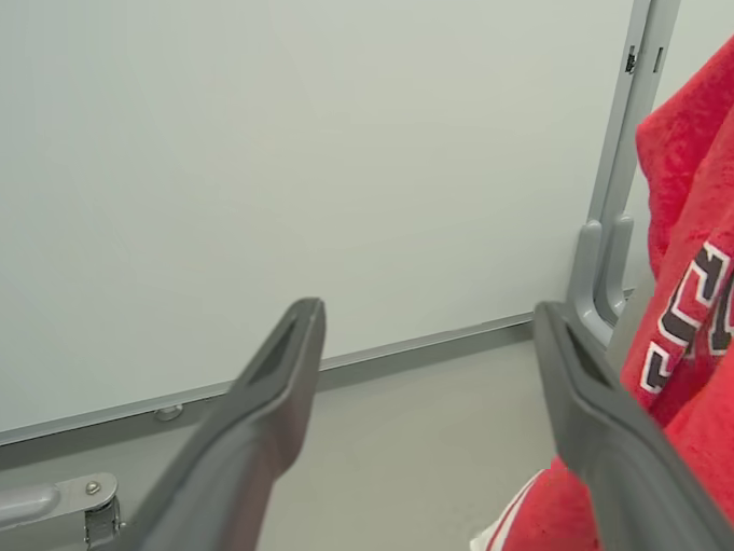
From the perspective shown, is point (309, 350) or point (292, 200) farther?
point (292, 200)

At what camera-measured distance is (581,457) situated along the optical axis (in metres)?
0.08

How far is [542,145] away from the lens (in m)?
0.71

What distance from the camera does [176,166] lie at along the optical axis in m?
0.57

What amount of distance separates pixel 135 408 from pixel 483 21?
0.64m

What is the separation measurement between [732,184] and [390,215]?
0.51 m

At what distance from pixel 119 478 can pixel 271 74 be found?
0.53 metres

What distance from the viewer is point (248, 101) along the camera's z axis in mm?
562

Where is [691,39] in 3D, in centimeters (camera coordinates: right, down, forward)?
(46.3, -33.9, 70.9)

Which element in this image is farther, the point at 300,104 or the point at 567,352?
the point at 300,104

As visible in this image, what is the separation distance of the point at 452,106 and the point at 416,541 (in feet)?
1.71

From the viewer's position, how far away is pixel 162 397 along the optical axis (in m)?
0.70

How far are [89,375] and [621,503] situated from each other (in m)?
0.69

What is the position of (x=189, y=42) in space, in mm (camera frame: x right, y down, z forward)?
(-169, -224, 519)

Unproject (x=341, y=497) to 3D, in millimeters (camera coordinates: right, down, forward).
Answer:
(-31, 277, 650)

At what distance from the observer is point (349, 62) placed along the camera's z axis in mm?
578

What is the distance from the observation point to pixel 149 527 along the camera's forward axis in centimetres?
6.2

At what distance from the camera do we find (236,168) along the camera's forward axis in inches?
23.30

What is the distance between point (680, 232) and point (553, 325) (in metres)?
0.16

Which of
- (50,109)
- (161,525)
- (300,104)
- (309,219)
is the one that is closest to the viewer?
(161,525)

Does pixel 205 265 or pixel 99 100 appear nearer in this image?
pixel 99 100

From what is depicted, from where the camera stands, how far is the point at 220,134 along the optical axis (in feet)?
1.87

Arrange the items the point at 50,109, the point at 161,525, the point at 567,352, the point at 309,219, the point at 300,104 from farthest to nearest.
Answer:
the point at 309,219 → the point at 300,104 → the point at 50,109 → the point at 567,352 → the point at 161,525
